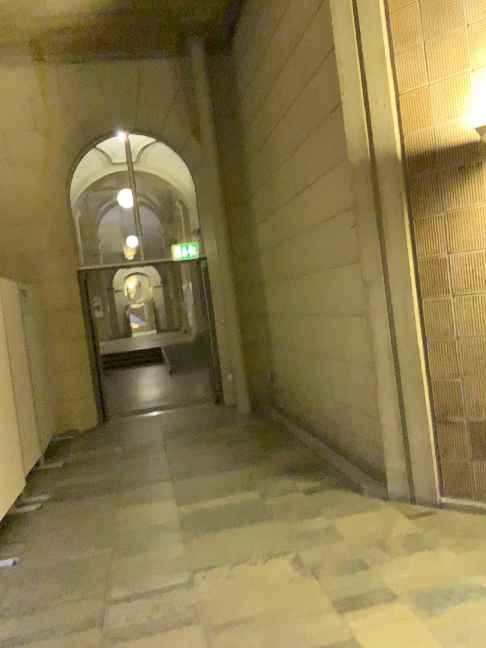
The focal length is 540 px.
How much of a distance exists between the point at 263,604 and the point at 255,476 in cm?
195

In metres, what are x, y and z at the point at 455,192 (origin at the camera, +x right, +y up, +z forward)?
(1.25, 0.73, 3.16)

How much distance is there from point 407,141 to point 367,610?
260 cm

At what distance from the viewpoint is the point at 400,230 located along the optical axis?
338 centimetres

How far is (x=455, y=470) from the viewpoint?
3344 millimetres

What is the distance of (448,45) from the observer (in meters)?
3.12

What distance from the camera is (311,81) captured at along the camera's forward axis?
15.0 ft

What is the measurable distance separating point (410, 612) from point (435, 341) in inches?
62.1

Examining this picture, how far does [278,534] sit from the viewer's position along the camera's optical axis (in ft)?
10.9

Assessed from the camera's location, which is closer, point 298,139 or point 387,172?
point 387,172

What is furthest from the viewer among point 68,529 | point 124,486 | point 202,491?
point 124,486

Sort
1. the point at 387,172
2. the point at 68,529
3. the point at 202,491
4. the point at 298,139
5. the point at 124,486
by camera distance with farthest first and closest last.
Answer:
the point at 298,139 → the point at 124,486 → the point at 202,491 → the point at 68,529 → the point at 387,172

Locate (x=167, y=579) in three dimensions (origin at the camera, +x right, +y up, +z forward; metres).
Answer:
(-0.40, -1.42, 2.92)

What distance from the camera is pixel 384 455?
362 cm

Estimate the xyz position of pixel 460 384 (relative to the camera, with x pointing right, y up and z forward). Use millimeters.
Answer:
(1317, -408, 3256)

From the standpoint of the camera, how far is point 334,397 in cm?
487

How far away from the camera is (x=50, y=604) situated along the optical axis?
278cm

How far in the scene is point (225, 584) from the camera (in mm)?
2789

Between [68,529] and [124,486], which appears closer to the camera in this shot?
[68,529]

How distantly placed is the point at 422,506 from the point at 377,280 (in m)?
1.47

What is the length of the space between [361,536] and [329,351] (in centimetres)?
202

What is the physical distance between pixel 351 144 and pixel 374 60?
507mm
